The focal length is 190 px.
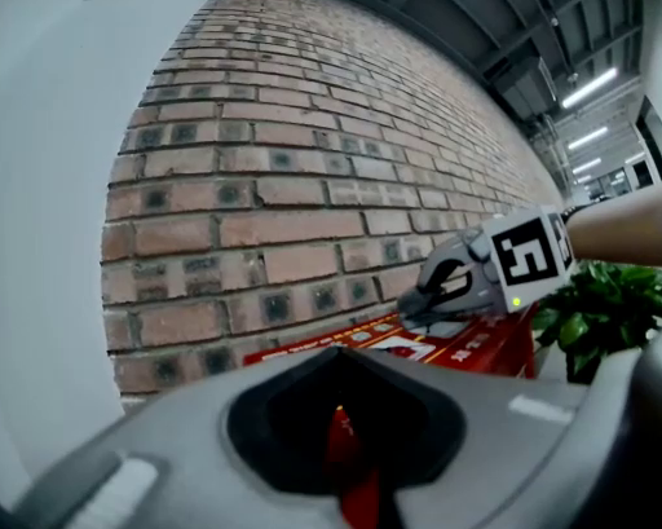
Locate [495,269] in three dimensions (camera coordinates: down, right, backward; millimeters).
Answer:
(7, 167, -164)

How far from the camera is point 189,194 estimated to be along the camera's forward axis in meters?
0.234

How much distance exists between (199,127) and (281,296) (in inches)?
12.47

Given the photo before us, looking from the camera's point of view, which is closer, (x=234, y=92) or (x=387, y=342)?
(x=387, y=342)

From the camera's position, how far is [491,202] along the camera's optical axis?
62.1 centimetres

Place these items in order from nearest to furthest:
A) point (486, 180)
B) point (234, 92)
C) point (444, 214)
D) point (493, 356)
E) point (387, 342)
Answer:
point (493, 356) < point (387, 342) < point (234, 92) < point (444, 214) < point (486, 180)

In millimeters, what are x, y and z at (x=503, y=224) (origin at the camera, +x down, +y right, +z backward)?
(-34, 156, -140)

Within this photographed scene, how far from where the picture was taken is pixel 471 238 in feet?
0.588

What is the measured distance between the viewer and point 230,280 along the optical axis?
0.801ft

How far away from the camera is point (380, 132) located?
0.414 meters

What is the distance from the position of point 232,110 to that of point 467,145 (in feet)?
2.857

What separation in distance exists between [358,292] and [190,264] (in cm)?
25.3

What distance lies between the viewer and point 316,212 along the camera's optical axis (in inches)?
12.20

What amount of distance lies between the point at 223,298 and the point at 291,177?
214mm

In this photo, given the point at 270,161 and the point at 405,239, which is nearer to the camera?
the point at 270,161

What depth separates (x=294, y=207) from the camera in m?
0.296

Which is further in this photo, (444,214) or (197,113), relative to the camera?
(444,214)

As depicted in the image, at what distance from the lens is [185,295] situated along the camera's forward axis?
0.218 metres

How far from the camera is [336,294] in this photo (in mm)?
303

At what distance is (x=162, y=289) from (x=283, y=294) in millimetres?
165

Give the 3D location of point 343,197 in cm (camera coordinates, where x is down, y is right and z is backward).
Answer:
(-12.1, 2.2, -33.6)

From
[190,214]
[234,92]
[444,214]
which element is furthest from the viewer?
[444,214]

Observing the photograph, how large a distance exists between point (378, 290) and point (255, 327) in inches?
8.16
